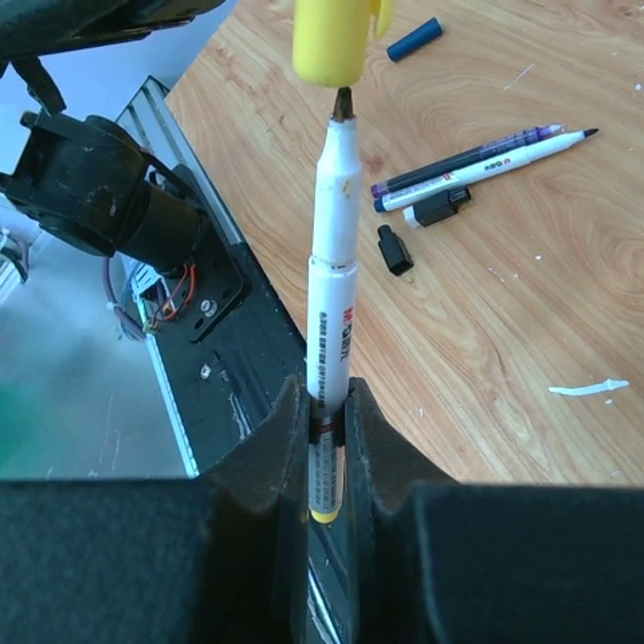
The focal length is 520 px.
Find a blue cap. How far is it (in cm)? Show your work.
Position in the image: (412, 39)
Opposite edges: (389, 57), (440, 24)
Size in pixels = sqrt((440 - 389)^2 + (57 - 24)^2) = 61 px
True size: about 4.1 cm
Distance from the camera = focal length * true size / size in pixels = 520 * 4.1 / 61 = 35.0 cm
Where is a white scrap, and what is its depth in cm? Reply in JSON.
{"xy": [589, 388], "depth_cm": 23.9}
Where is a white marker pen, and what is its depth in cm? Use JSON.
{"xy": [337, 255], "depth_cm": 9.9}
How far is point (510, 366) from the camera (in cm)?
26.5
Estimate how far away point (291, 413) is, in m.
0.11
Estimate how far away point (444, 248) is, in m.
0.31
